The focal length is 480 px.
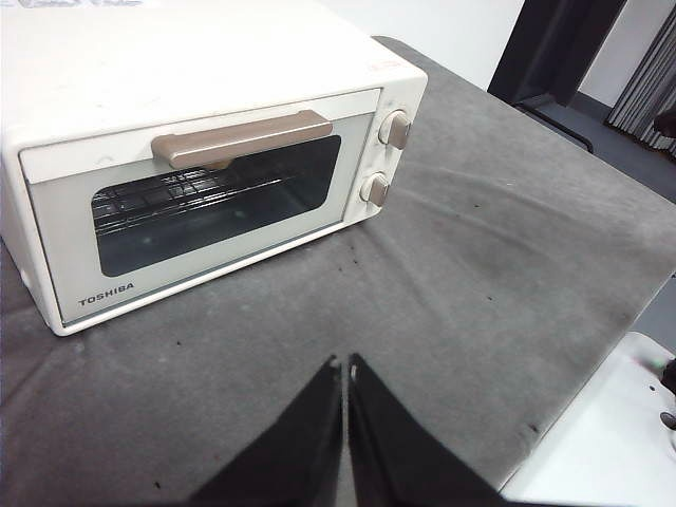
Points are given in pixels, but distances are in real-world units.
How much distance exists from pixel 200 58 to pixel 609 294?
560 millimetres

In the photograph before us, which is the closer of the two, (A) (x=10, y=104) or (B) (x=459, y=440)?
(A) (x=10, y=104)

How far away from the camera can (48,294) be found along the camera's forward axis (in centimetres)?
34.4

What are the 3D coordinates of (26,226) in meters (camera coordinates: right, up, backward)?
(-0.197, 0.017, -0.298)

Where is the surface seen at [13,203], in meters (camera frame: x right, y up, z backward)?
(-0.200, 0.030, -0.289)

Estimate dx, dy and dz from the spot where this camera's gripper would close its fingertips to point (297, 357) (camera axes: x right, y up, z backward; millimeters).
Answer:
(-46, -66, -321)

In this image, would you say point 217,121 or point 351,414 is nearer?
point 351,414

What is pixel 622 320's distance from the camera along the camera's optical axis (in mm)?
596

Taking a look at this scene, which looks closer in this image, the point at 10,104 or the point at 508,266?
the point at 10,104

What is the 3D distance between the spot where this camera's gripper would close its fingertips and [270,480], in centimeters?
5.4

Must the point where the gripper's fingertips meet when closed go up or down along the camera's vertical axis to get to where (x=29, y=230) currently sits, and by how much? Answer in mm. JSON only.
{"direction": "up", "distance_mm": 44}

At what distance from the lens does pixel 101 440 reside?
0.355 meters

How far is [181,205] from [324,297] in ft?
0.617

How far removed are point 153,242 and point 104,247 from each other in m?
0.038

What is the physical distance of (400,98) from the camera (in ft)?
1.523

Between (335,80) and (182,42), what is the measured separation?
128 mm

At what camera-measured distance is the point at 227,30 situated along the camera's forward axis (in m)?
0.432

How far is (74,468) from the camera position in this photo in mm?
337

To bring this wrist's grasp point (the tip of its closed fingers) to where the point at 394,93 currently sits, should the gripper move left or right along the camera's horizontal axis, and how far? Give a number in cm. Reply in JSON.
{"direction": "right", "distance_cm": 4.5}

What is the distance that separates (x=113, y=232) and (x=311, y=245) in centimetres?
24.5

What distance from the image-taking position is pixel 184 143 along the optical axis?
0.315 m

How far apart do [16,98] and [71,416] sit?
0.228 m

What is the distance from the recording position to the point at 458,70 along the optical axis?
1.538 metres

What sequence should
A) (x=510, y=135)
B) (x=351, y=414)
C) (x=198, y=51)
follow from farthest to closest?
(x=510, y=135) > (x=198, y=51) > (x=351, y=414)

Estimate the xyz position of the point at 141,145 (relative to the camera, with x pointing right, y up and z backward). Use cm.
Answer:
(-13.3, 7.1, -31.3)

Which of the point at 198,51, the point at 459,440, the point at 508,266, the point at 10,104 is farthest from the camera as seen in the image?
the point at 508,266

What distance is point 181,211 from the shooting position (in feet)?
1.241
